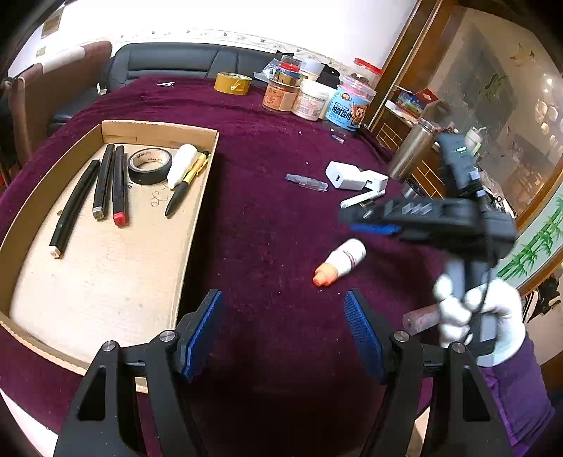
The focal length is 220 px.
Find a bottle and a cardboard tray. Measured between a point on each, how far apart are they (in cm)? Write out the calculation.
Bottle: at (348, 254), depth ≈ 21.1 cm
Cardboard tray: at (116, 283), depth ≈ 13.6 cm
Difference in the image plane ≈ 20.5 cm
Depth difference = 21.1 − 13.6 = 7.5 cm
Distance = √(difference in the image plane² + depth difference²) = √(20.5² + 7.5²) = 21.8 cm
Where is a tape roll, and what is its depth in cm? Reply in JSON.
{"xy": [145, 176], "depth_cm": 20.0}
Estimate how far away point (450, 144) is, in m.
0.135
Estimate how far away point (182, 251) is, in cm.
17.8
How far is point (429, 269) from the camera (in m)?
0.300
